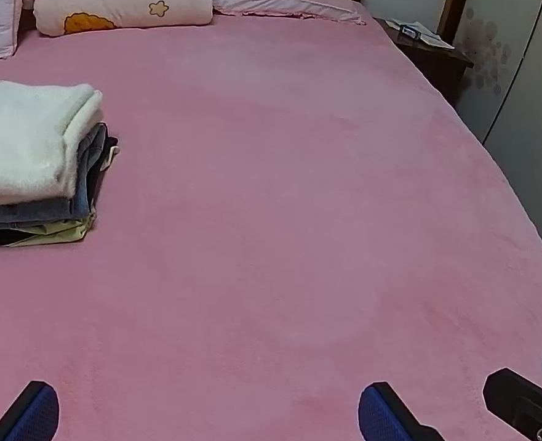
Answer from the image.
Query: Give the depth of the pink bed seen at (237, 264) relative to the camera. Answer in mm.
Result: 528
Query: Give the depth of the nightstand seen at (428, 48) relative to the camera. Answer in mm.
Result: 1608
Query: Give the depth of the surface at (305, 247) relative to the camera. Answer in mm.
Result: 567
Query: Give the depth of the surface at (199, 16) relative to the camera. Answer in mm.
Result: 1180
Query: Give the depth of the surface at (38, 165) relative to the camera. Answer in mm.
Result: 460
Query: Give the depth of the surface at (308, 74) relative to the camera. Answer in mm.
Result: 1015
